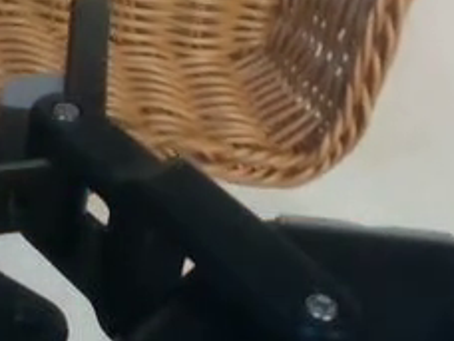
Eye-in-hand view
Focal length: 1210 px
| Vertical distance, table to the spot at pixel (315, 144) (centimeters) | 6.8 |
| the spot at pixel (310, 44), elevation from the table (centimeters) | 3.7 |
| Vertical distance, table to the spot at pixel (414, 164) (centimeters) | 0.0 |
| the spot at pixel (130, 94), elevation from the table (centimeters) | 4.3 |
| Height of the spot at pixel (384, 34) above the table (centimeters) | 6.7 |
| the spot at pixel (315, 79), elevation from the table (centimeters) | 4.7 |
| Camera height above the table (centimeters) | 45.6 |
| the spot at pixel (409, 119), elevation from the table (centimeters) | 0.0 |
